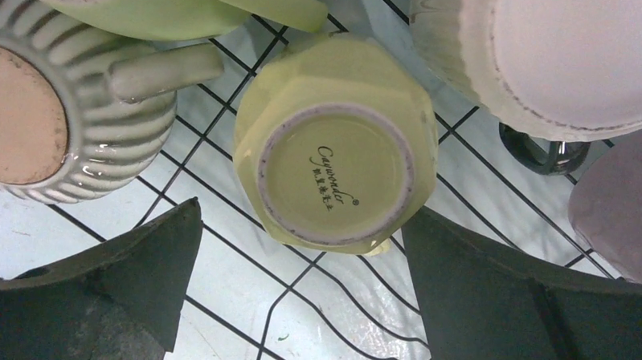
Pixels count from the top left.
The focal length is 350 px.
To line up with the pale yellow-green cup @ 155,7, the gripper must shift left.
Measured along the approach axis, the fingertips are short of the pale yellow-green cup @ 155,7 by 3.1 centimetres.
